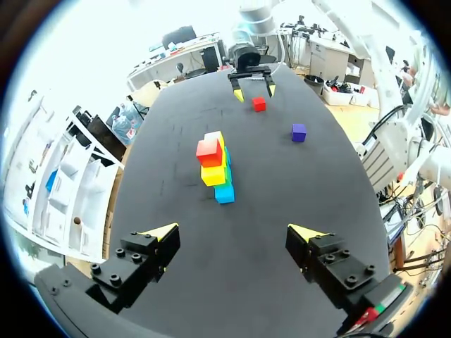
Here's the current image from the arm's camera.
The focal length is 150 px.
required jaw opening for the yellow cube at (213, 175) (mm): 36
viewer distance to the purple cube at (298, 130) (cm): 30
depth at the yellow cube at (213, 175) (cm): 21
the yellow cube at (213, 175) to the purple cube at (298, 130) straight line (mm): 222
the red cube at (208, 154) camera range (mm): 199
